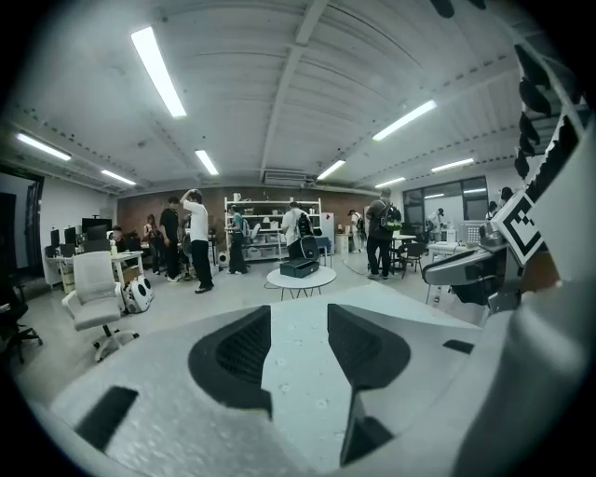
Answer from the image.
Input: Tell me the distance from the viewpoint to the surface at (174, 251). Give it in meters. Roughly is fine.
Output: 2.5 meters
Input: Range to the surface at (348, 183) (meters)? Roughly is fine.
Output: 5.4 meters
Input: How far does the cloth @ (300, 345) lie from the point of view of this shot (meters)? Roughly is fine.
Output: 0.4 meters
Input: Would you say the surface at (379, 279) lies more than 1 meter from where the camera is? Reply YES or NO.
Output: YES
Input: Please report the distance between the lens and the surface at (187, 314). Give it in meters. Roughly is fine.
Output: 1.4 meters
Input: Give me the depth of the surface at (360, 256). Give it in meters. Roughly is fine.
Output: 4.4 meters
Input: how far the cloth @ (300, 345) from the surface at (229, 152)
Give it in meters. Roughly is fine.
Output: 3.8 meters
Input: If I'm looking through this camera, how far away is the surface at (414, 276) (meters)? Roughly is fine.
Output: 2.3 meters
